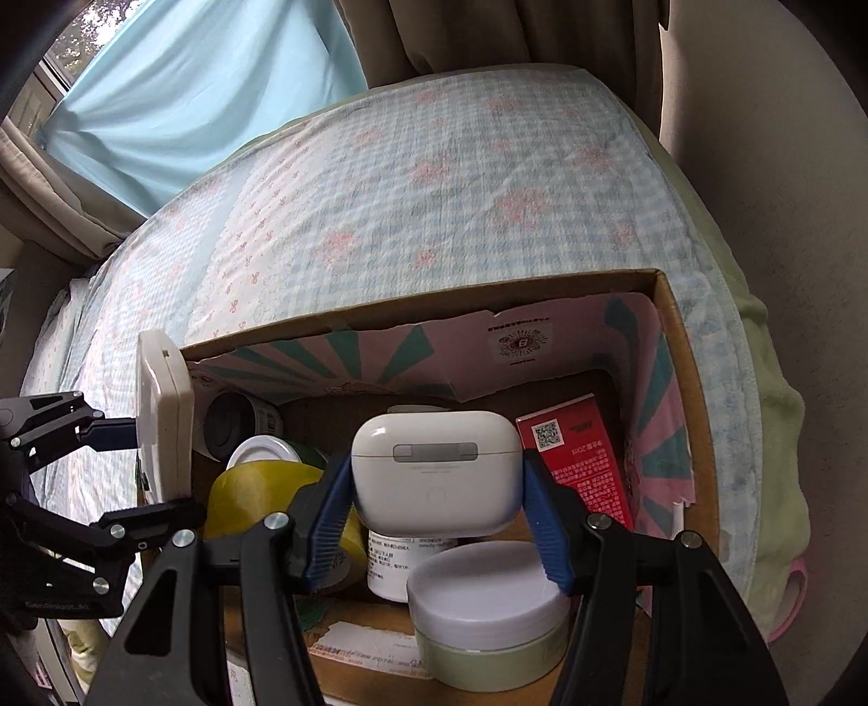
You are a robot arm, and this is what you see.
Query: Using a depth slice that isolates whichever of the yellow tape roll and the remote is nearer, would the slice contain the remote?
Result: yes
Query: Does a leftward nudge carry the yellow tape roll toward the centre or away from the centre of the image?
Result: away from the centre
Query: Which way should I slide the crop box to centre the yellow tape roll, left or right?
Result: left
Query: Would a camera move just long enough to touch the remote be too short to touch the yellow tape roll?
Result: yes
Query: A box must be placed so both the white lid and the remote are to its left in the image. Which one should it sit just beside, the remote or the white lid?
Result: the white lid
